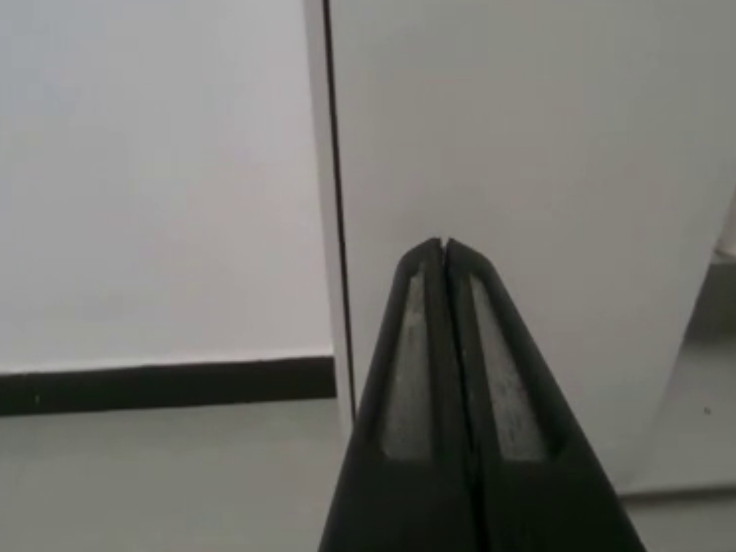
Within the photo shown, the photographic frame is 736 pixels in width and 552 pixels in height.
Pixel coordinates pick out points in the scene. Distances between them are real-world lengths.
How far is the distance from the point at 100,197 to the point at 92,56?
13.2 cm

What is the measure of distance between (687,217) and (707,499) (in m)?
0.409

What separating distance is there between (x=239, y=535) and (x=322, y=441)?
0.437ft

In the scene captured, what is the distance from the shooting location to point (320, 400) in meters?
0.768

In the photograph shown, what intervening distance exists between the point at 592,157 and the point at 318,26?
0.156m

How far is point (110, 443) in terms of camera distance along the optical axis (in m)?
0.733

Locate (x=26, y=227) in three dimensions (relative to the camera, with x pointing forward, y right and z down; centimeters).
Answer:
(63.2, -32.6, -4.6)

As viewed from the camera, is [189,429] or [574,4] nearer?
[574,4]

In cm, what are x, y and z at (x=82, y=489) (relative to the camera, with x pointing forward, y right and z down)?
(69.4, -30.3, 22.7)

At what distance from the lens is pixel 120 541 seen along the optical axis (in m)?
0.648

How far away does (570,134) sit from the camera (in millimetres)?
329

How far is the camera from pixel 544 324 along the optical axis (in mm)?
405

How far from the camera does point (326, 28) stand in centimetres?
28.6

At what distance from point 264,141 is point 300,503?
366 mm

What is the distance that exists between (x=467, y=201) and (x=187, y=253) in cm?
38.9

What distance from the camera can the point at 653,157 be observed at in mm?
342

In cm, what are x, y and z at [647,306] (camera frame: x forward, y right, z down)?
(40.7, 17.8, 2.0)

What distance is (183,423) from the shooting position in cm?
74.7

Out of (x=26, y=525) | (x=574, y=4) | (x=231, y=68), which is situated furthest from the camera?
(x=26, y=525)

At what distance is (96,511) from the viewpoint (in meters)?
0.674

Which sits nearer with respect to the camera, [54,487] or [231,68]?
[231,68]

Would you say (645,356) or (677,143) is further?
(645,356)

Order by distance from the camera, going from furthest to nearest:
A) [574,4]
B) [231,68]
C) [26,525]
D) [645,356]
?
[26,525]
[231,68]
[645,356]
[574,4]
